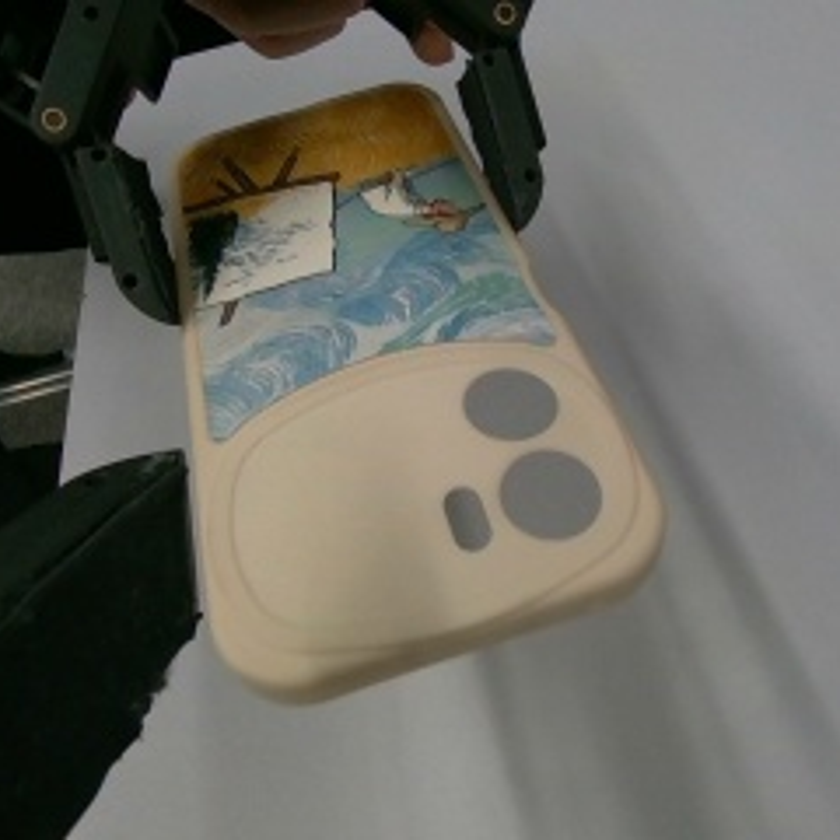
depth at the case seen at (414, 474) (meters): 0.140
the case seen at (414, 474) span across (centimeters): 7.8
